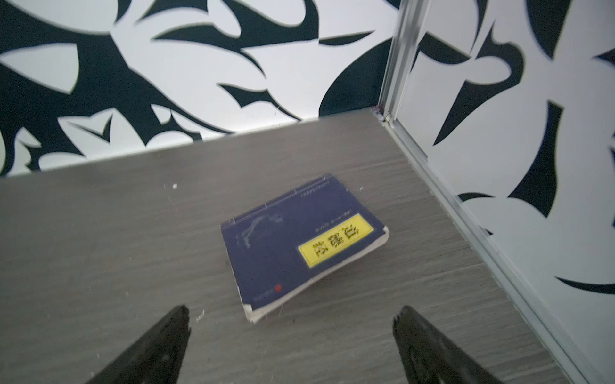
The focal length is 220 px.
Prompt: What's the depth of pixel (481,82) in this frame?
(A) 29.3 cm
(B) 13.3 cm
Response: A

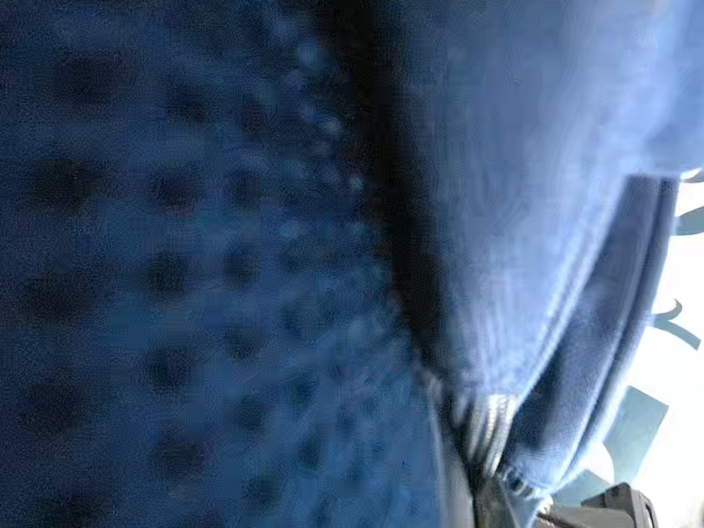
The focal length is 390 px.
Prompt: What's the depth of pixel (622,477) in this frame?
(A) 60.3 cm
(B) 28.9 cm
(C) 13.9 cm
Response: A

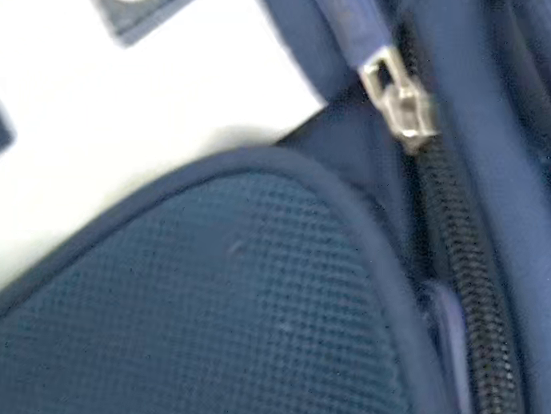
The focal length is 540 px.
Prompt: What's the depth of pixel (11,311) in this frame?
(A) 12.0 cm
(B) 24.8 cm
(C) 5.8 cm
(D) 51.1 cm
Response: A

